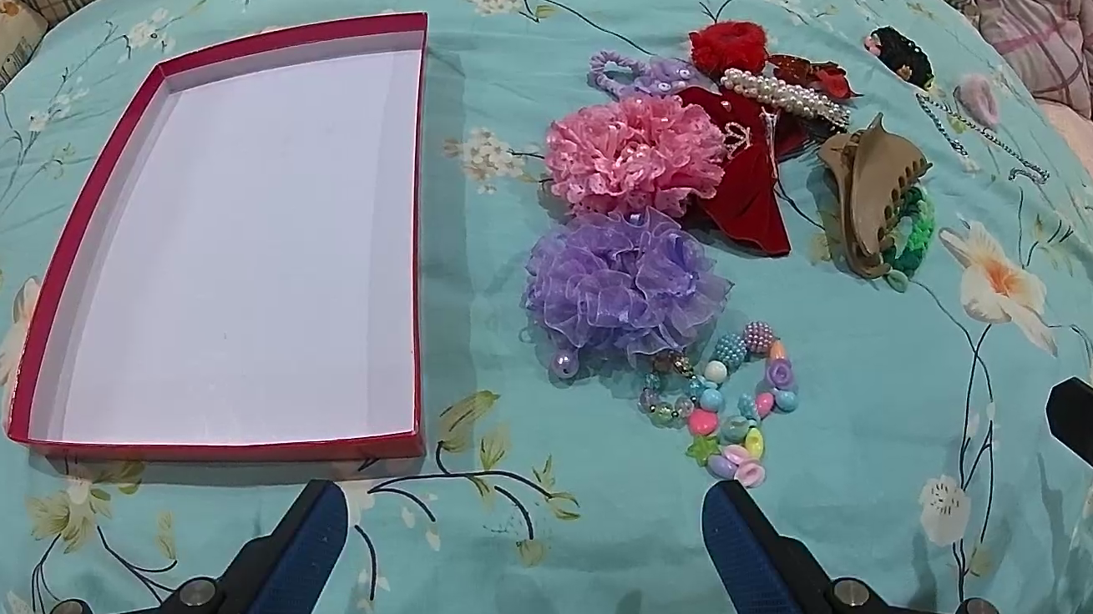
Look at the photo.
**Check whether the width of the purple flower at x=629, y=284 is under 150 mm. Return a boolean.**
true

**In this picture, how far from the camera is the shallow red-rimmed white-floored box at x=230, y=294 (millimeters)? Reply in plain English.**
The camera is separated from the shallow red-rimmed white-floored box at x=230, y=294 by 217 mm.

